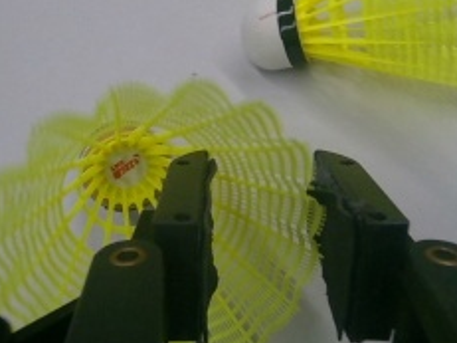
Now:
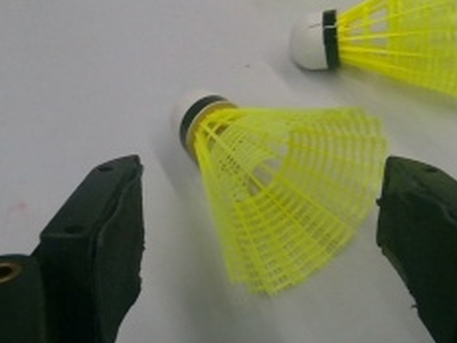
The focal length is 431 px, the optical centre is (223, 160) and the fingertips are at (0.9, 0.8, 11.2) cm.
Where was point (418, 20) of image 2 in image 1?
out of view
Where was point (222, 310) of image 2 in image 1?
out of view
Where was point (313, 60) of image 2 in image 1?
[271, 59]
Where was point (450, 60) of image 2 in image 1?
[449, 45]
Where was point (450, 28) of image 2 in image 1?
[444, 2]
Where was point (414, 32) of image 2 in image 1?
[396, 12]
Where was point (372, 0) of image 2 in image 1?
out of view
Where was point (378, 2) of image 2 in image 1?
out of view
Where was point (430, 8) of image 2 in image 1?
out of view
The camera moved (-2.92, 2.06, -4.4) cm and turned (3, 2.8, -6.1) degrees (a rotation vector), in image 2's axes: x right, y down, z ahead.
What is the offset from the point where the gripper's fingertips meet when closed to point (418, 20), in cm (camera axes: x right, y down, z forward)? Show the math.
In image 1: out of view, so can't triangulate
Depth ≈ 17.2 cm
Right of the camera = (x - centre x) · depth / focal length = (418 - 223) · 17.2 / 431 = 7.8 cm
Down from the camera = (y - centre y) · depth / focal length = (20 - 160) · 17.2 / 431 = -5.6 cm
From the fingertips = (right, down, depth) - fingertips = (7.8, -5.6, 17.2) - (0.9, 0.8, 11.2) = (6.9, -6.4, 6.0) cm
Is that point where the fingertips would close? no
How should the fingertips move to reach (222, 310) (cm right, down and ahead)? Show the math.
In image 1: out of view, so can't triangulate
Depth ≈ 14.6 cm
Right of the camera = (x - centre x) · depth / focal length = (222 - 223) · 14.6 / 431 = 0.0 cm
Down from the camera = (y - centre y) · depth / focal length = (310 - 160) · 14.6 / 431 = 5.1 cm
From the fingertips = (right, down, depth) - fingertips = (0.0, 5.1, 14.6) - (0.9, 0.8, 11.2) = (-0.9, 4.3, 3.4) cm
Is that point where the fingertips would close? no
